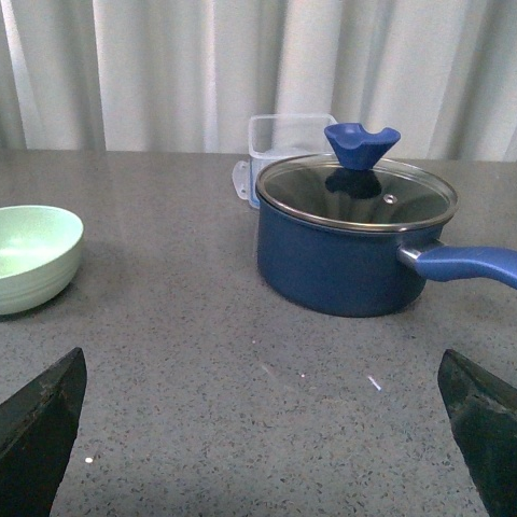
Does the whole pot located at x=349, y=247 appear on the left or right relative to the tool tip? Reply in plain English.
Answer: To line up with the whole pot, the gripper must shift right.
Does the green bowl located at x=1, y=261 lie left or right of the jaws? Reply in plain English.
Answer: For alignment with the green bowl, the direction of travel is left.
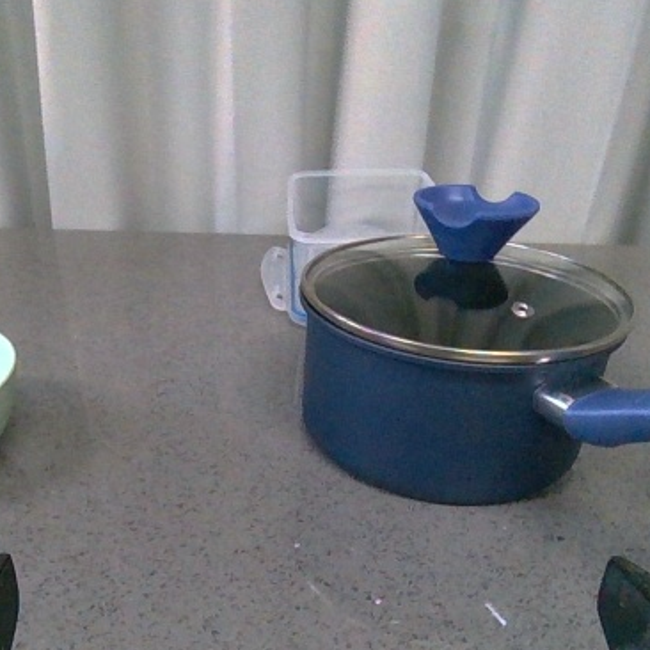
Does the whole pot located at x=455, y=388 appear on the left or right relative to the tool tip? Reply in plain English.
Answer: To line up with the whole pot, the gripper must shift right.
